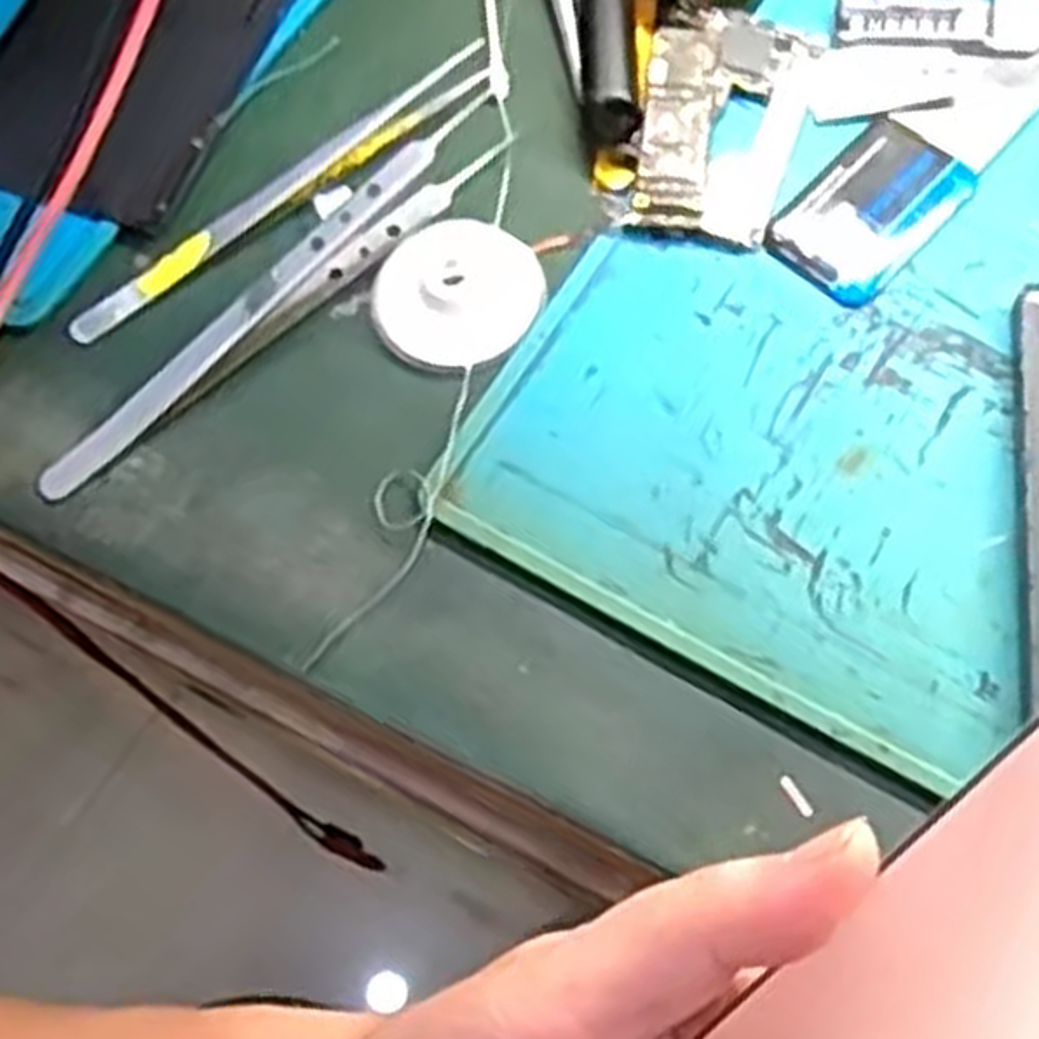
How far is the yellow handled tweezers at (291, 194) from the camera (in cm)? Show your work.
Opposite edges: (71, 337), (488, 59)
True span parallel to the image plane ≈ 13.7 cm
Span in the image = sqrt((488 - 71)^2 + (337 - 59)^2) = 501 px
Focal length ≈ 1350 px
Distance from the camera = focal length * true span / span in the image = 1350 * 13.7 / 501 = 36.9 cm
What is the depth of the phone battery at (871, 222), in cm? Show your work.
Opposite edges: (933, 144), (806, 277)
True span parallel to the image plane ≈ 5.0 cm
Span in the image = sqrt((933 - 806)^2 + (277 - 144)^2) = 184 px
Distance from the camera = focal length * true span / span in the image = 1350 * 5.0 / 184 = 36.7 cm
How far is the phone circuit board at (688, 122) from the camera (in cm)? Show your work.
Opposite edges: (742, 12), (701, 235)
True span parallel to the image plane ≈ 6.2 cm
Span in the image = sqrt((742 - 701)^2 + (235 - 12)^2) = 227 px
Distance from the camera = focal length * true span / span in the image = 1350 * 6.2 / 227 = 36.9 cm
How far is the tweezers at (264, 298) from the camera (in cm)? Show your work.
Opposite edges: (41, 500), (487, 93)
True span parallel to the image plane ≈ 15.7 cm
Span in the image = sqrt((487 - 41)^2 + (500 - 93)^2) = 604 px
Distance from the camera = focal length * true span / span in the image = 1350 * 15.7 / 604 = 35.1 cm
